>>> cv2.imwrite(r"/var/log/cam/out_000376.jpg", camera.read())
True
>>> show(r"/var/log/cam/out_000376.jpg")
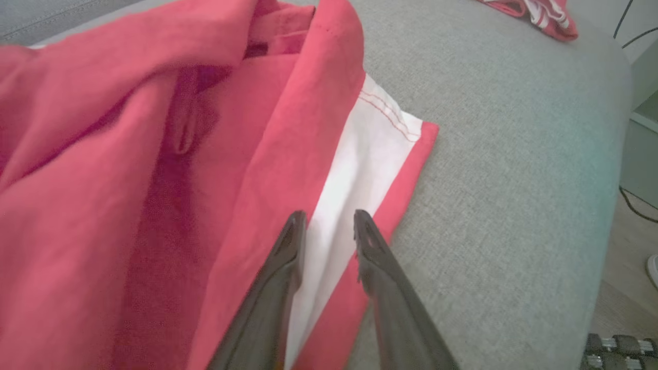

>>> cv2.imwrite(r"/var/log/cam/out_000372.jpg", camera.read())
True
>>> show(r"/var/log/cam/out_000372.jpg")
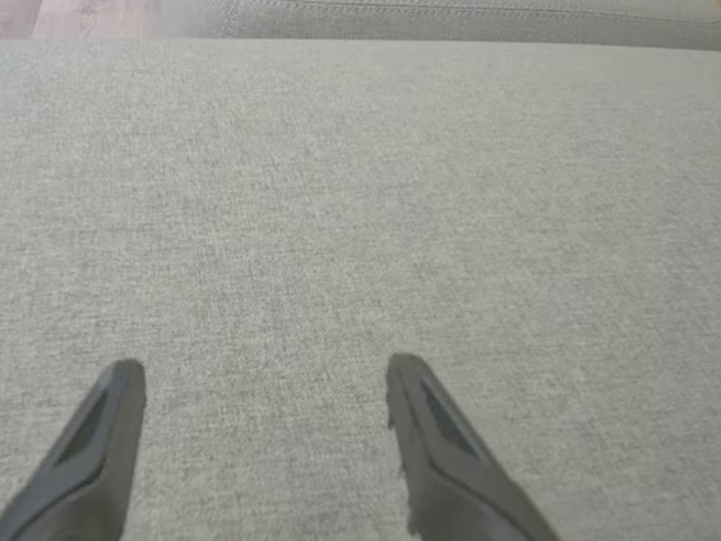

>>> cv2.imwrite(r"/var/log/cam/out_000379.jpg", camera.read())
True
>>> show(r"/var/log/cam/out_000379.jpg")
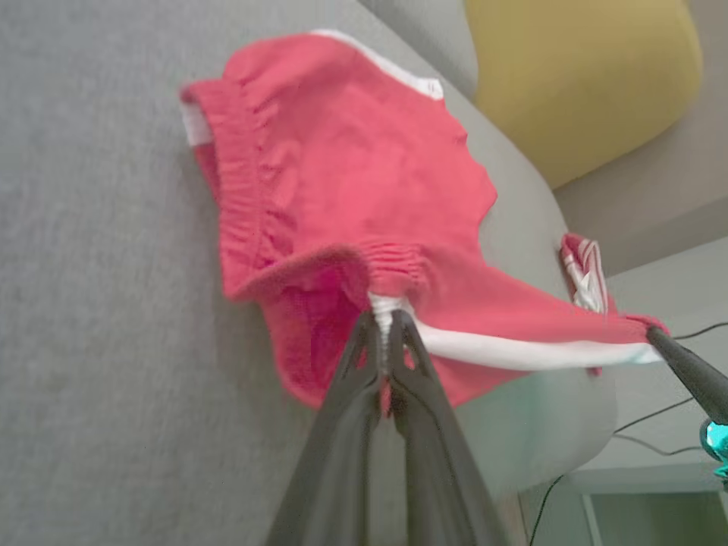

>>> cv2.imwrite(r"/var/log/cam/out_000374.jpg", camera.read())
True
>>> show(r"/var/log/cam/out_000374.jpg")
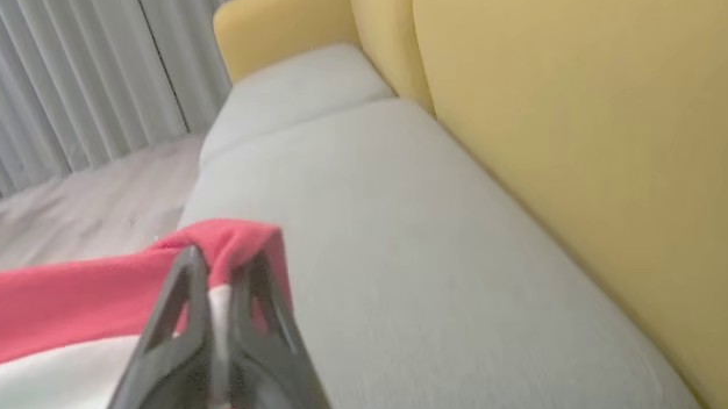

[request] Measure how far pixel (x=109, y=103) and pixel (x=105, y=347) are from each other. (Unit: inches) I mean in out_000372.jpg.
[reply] About 5.6 in.
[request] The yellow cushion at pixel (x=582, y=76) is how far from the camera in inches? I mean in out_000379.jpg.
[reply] About 26.1 in.
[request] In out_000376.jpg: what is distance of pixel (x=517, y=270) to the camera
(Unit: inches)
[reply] About 5.3 in.
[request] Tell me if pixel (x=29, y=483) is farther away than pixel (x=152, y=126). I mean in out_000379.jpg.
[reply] No.
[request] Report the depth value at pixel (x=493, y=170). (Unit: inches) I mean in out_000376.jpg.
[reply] About 6.4 in.
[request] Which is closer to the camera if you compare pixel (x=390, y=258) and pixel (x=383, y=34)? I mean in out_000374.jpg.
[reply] Pixel (x=390, y=258).
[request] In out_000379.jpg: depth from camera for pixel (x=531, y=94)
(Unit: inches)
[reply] About 28.4 in.
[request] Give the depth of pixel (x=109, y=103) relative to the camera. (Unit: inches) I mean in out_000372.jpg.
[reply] About 10.1 in.
